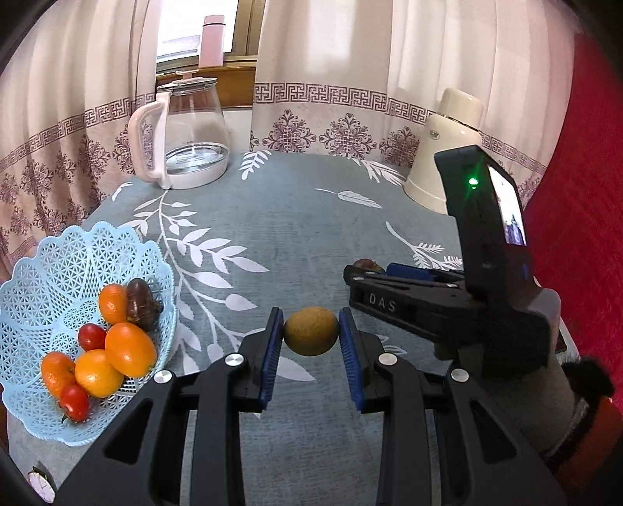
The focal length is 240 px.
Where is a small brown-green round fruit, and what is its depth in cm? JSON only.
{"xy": [310, 331], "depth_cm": 11.0}
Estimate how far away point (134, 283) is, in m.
0.150
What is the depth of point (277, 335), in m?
0.100
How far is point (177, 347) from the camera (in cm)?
16.8
